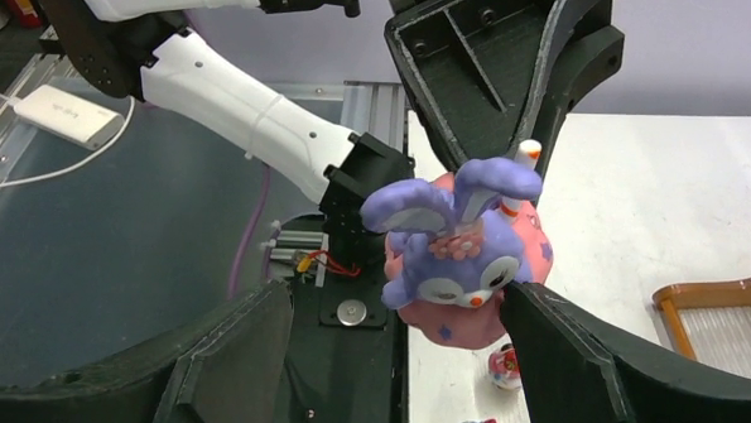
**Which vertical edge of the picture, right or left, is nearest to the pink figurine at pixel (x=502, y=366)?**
Right

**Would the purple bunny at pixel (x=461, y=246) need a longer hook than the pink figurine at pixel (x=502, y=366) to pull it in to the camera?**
No

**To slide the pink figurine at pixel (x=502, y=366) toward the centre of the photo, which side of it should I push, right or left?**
Right

